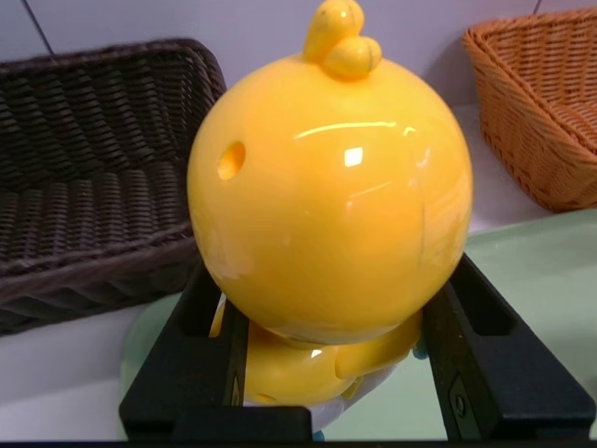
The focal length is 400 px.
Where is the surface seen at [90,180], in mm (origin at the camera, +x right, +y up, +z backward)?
(-181, 37, -345)

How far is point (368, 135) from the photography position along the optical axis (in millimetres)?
72

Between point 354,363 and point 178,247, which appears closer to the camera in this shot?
point 354,363

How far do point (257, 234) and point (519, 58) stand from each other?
1.302 ft

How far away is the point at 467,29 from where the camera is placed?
0.358 meters

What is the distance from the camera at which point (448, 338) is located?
0.096 meters

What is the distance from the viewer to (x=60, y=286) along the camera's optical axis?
18.4 centimetres

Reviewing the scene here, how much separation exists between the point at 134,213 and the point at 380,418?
0.237 meters

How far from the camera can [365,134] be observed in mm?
72

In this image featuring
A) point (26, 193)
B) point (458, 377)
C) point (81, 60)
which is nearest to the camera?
point (458, 377)

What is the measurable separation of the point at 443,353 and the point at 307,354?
35 millimetres

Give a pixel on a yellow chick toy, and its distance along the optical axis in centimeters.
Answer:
(326, 200), 7.0 centimeters

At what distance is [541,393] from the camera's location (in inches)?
2.91

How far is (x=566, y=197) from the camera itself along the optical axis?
0.988 feet

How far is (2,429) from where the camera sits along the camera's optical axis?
0.236 meters

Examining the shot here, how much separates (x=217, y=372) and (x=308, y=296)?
2.6 cm

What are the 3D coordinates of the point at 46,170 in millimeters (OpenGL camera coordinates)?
(-212, 45, -333)

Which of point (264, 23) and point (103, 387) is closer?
point (103, 387)
